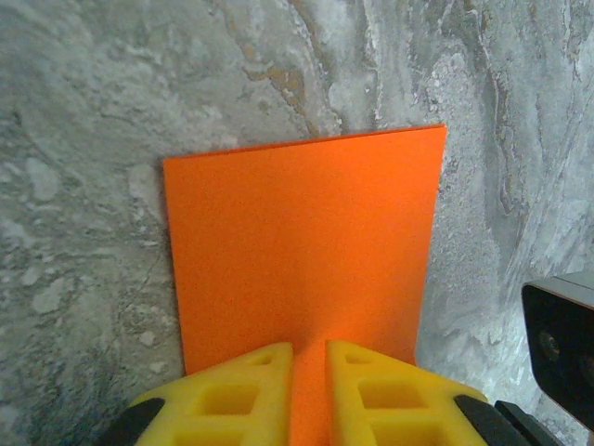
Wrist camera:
the spot at pixel <563, 143>/the spot at pixel <269, 229> farther from lens - The spot at pixel <563, 143>
depth to the spot at pixel <395, 386> - 7.0 cm
the spot at pixel <174, 198> camera distance - 6.1 cm
depth to the spot at pixel <576, 374> - 10.9 cm
the spot at pixel <372, 360> distance from viewpoint - 7.7 cm
